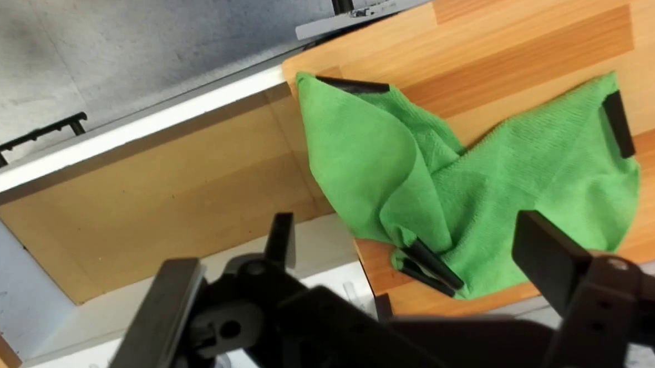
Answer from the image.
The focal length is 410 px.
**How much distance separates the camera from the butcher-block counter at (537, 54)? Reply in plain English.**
Along the camera's viewing axis, the butcher-block counter at (537, 54) is 0.277 meters out.

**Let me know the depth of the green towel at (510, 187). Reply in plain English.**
The green towel at (510, 187) sits 0.295 meters from the camera.

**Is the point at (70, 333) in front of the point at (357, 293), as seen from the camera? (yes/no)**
No.

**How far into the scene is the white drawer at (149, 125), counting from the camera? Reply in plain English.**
The camera's distance to the white drawer at (149, 125) comes out to 0.338 meters.

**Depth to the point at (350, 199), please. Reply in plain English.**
The point at (350, 199) appears at a camera distance of 0.309 meters.

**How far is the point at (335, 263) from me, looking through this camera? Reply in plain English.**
As far as I can tell, the point at (335, 263) is 0.339 meters from the camera.

